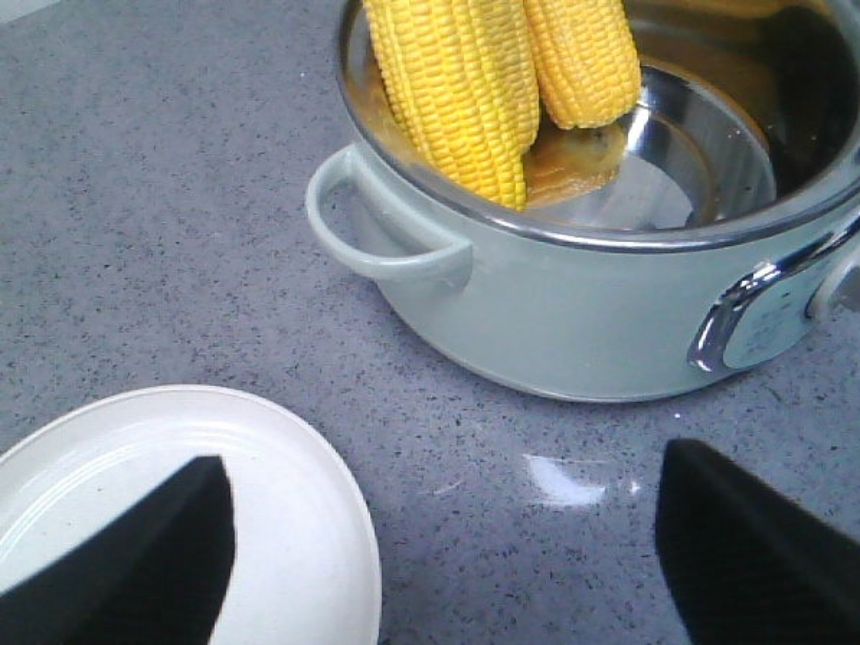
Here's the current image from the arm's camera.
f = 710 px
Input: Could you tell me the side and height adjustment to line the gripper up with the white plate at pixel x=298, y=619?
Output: left 5.9 centimeters; down 15.5 centimeters
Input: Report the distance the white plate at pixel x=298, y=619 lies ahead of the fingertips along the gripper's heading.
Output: about 12.9 centimeters
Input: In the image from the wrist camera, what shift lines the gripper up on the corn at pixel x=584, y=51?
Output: right 7.0 centimeters; up 6.2 centimeters
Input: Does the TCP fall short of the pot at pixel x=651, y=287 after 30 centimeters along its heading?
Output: no
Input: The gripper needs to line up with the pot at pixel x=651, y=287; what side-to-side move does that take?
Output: right 7.5 centimeters
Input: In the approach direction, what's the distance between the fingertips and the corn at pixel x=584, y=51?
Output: about 26.4 centimeters
